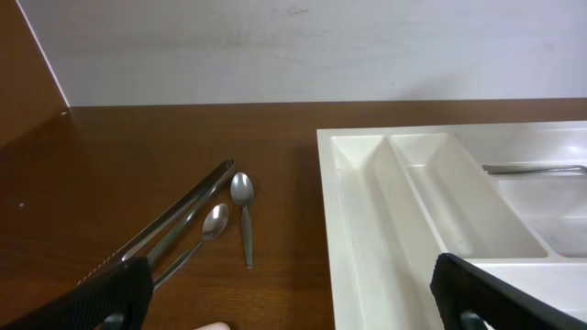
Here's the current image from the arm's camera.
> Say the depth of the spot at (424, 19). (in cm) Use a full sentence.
The camera is separated from the spot at (424, 19) by 51.8 centimetres.
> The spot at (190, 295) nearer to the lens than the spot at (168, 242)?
yes
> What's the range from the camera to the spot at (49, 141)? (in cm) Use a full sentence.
The camera depth at the spot at (49, 141) is 53.9 centimetres.
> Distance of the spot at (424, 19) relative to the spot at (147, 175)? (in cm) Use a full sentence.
Taking depth into account, the spot at (147, 175) and the spot at (424, 19) are 52.5 centimetres apart.
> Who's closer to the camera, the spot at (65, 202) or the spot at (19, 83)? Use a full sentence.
Comparing the spot at (65, 202) and the spot at (19, 83), the smaller distance from the camera belongs to the spot at (65, 202).
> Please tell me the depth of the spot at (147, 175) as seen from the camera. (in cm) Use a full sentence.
The range from the camera to the spot at (147, 175) is 43.2 centimetres.
